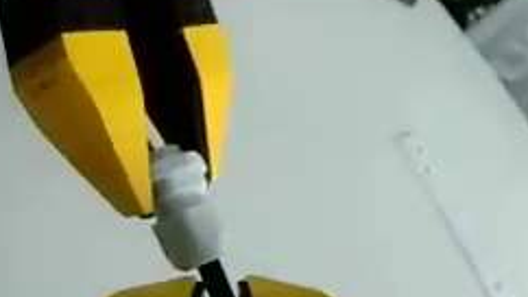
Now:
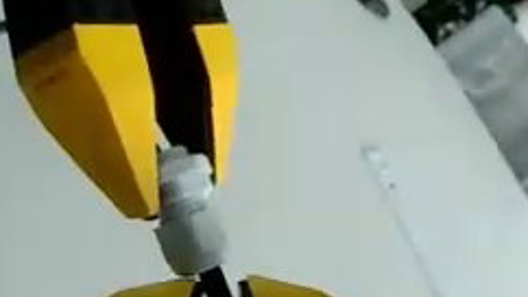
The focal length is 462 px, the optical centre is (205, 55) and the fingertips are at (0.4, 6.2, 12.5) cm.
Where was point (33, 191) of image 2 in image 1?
[58, 190]
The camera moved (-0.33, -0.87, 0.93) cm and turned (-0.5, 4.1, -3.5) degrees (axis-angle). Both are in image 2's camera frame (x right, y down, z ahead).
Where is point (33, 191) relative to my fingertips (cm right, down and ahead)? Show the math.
Match in image 1: (58, 190)
Lens distortion: too large to triangulate
Depth ≈ 31.6 cm
Right of the camera ≈ -12.7 cm
Down from the camera ≈ 10.1 cm
From the fingertips = (right, down, depth) − fingertips = (-12.7, 10.1, 31.6) − (0.4, 6.2, 12.5) = (-13.1, 3.9, 19.1) cm
Between the fingers? no
